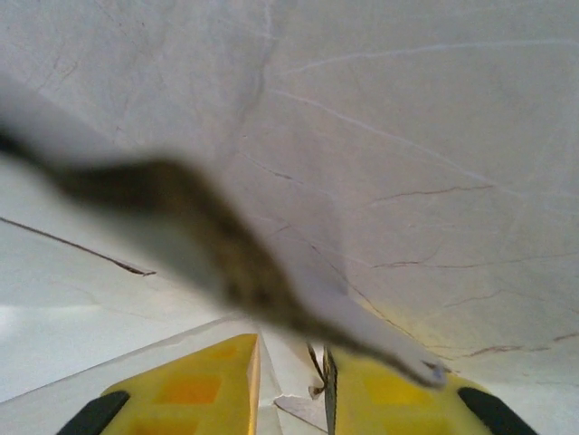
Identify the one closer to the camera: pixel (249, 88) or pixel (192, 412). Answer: pixel (192, 412)
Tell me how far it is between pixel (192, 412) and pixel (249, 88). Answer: 2.8 inches
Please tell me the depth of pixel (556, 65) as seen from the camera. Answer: 2.4 inches
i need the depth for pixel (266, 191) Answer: 3.8 inches
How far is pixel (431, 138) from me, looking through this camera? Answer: 2.9 inches
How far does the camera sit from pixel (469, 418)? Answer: 2.2 inches
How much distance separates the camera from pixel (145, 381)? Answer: 2.7 inches
